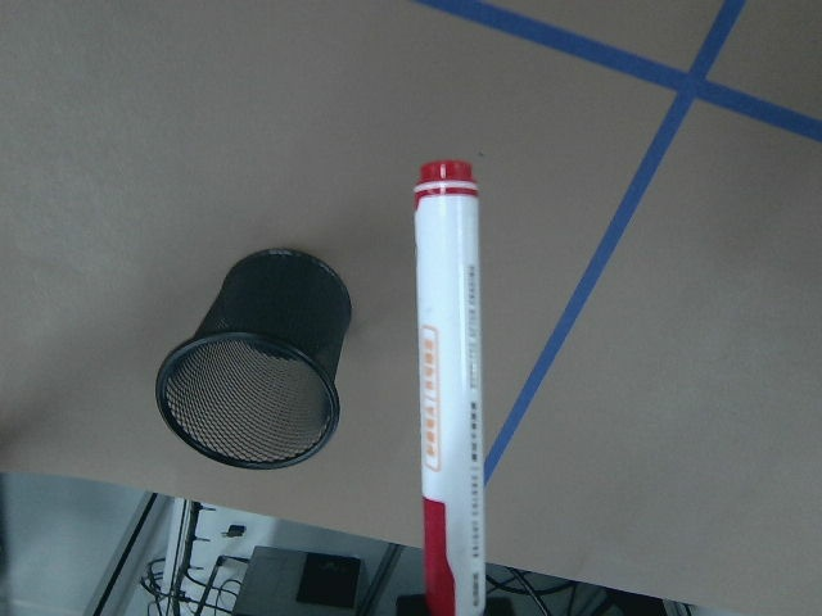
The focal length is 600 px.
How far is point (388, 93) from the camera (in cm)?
31.9
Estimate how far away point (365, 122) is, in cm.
32.7
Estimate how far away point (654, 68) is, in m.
0.310
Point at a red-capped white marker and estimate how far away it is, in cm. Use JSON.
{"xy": [446, 218], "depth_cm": 12.6}
